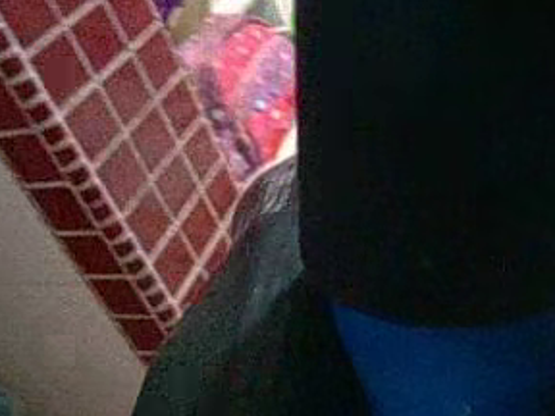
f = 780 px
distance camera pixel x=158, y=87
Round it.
Roughly 71 cm.
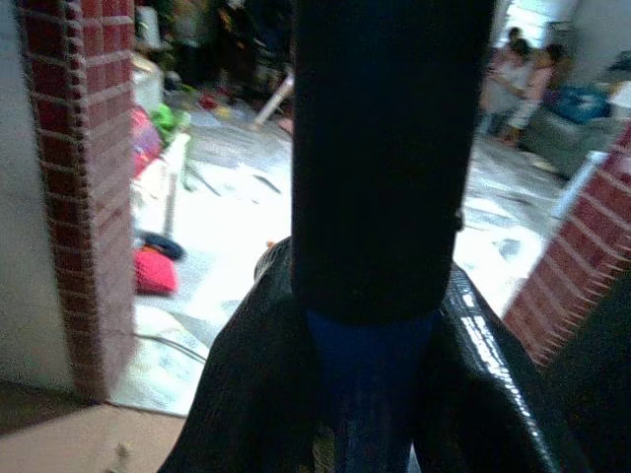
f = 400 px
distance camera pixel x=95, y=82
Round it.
Roughly 61 cm.
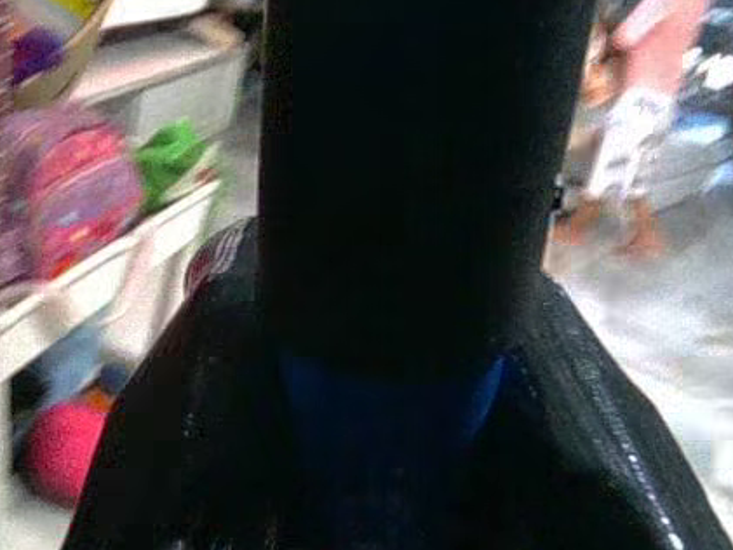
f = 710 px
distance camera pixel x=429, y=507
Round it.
Roughly 7 cm.
